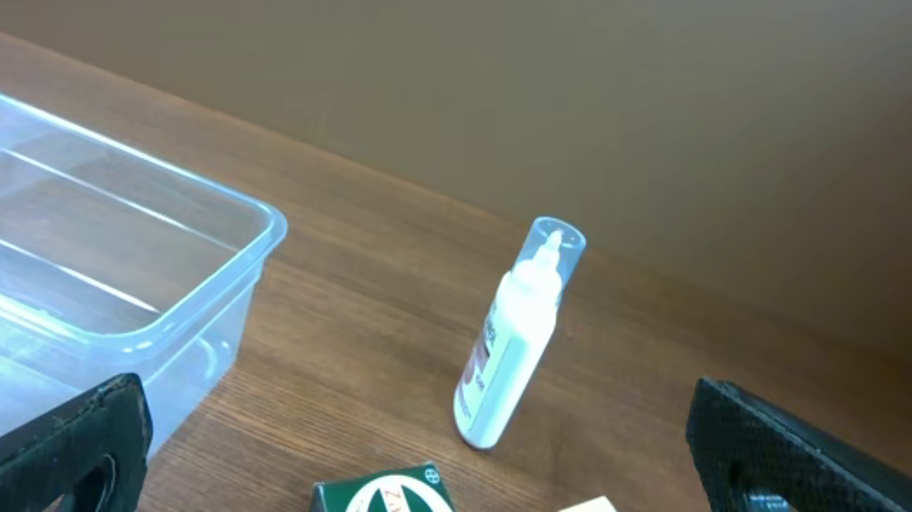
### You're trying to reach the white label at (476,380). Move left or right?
right

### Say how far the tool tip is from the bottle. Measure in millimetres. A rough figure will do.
211

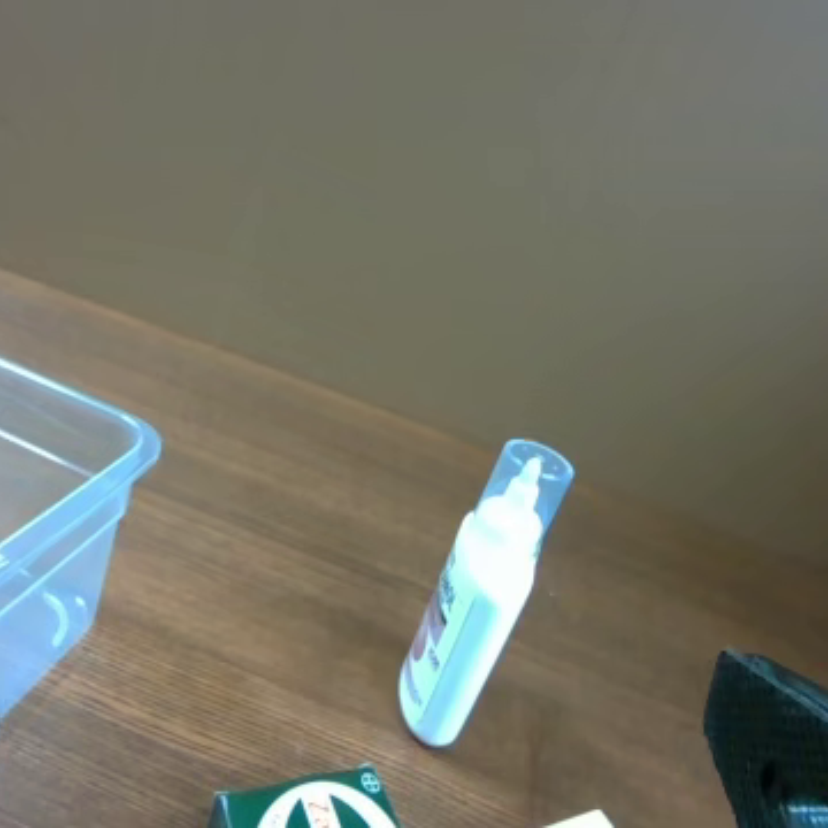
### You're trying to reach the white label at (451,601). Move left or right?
right

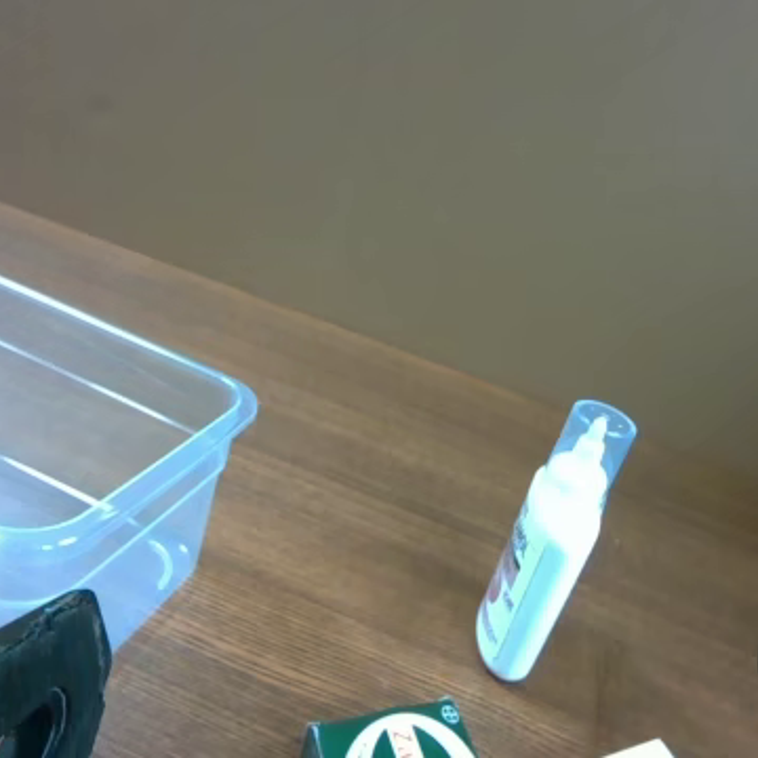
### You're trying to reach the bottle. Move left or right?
right

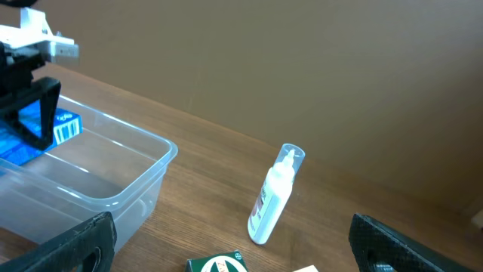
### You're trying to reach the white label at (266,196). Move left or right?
right

